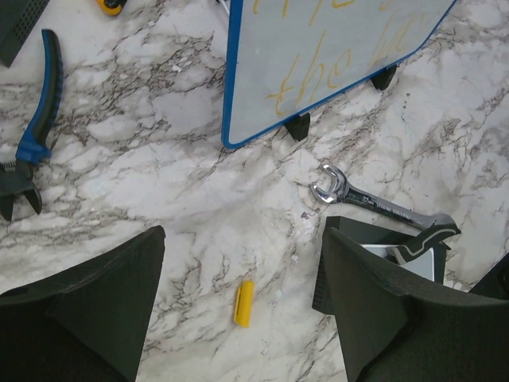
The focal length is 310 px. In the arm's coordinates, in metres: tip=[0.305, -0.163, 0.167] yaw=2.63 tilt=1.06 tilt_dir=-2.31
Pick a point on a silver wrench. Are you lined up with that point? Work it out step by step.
Silver wrench: pixel (342, 191)
Going straight down, the gripper lands at: (189, 237)
Gap right in the picture: about 0.164 m
Gap up in the picture: about 0.051 m
Picture right, in the arm's axes = (cos(yaw), sin(yaw)) = (cos(2.63), sin(2.63)) = (-0.872, 0.490)
Picture up, in the arm's axes = (-sin(yaw), cos(yaw)) = (-0.490, -0.872)
Move = gap right * picture right + gap up * picture up = 0.164 * (-0.872, 0.490) + 0.051 * (-0.490, -0.872) = (-0.168, 0.036) m
Target = tip + move = (0.305, -0.163) + (-0.168, 0.036) = (0.137, -0.127) m
Length of the move = sqrt((-0.168)^2 + 0.036^2) = 0.172 m
Lined up (within 0.02 m)? 0.172 >= 0.02, so no
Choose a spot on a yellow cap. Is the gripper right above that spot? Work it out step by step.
Yellow cap: pixel (244, 294)
Going straight down, the gripper lands at: (189, 237)
Gap right in the picture: about 0.053 m
Gap up in the picture: about -0.053 m
Picture right, in the arm's axes = (cos(yaw), sin(yaw)) = (cos(2.63), sin(2.63)) = (-0.872, 0.490)
Picture up, in the arm's axes = (-sin(yaw), cos(yaw)) = (-0.490, -0.872)
Move = gap right * picture right + gap up * picture up = 0.053 * (-0.872, 0.490) + (-0.053) * (-0.490, -0.872) = (-0.020, 0.072) m
Target = tip + move = (0.305, -0.163) + (-0.020, 0.072) = (0.285, -0.091) m
Length of the move = sqrt((-0.020)^2 + 0.072^2) = 0.075 m
Lined up (within 0.02 m)? 0.075 >= 0.02, so no
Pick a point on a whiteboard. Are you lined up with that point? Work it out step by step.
Whiteboard: pixel (297, 52)
Going straight down, the gripper lands at: (189, 237)
Gap right in the picture: about 0.057 m
Gap up in the picture: about 0.134 m
Picture right, in the arm's axes = (cos(yaw), sin(yaw)) = (cos(2.63), sin(2.63)) = (-0.872, 0.490)
Picture up, in the arm's axes = (-sin(yaw), cos(yaw)) = (-0.490, -0.872)
Move = gap right * picture right + gap up * picture up = 0.057 * (-0.872, 0.490) + 0.134 * (-0.490, -0.872) = (-0.115, -0.089) m
Target = tip + move = (0.305, -0.163) + (-0.115, -0.089) = (0.190, -0.252) m
Length of the move = sqrt((-0.115)^2 + (-0.089)^2) = 0.145 m
Lined up (within 0.02 m)? 0.145 >= 0.02, so no
